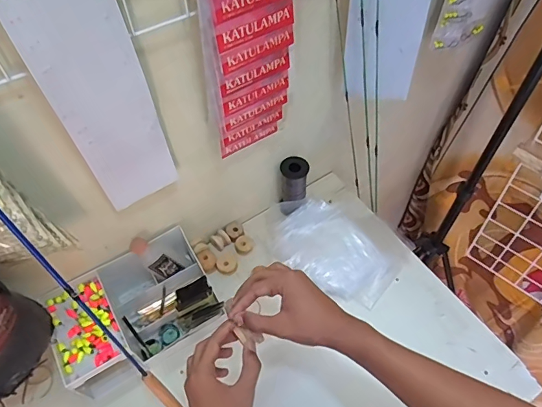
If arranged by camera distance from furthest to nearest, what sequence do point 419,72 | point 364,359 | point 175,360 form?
point 419,72 → point 175,360 → point 364,359

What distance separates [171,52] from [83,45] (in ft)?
0.367

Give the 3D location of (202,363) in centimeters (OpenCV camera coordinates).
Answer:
(-7.3, 17.1, 45.6)

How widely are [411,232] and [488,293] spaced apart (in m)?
0.269

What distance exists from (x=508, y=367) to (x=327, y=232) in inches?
13.19

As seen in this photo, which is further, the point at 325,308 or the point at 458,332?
the point at 458,332

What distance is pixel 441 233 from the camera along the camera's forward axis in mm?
1026

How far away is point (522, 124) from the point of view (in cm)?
84.3

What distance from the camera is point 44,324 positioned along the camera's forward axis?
1.836 feet

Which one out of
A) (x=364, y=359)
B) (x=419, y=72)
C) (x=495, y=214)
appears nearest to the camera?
(x=364, y=359)

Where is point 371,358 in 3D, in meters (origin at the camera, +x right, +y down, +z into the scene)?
(0.101, 0.156, 0.429)

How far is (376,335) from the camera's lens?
1.447 feet

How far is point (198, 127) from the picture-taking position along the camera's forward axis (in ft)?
1.870

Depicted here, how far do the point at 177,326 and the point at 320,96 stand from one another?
438 millimetres

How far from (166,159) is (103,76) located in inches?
6.32

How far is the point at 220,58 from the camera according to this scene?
18.23 inches

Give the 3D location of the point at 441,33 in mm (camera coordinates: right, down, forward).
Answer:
(275, -273, 685)

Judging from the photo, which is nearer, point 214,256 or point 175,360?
point 175,360

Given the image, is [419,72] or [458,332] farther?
[419,72]

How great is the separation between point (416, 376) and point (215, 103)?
1.226ft

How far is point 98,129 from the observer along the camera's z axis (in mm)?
449

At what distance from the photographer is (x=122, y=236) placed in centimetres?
63.8

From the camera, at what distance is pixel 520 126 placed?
0.848 meters
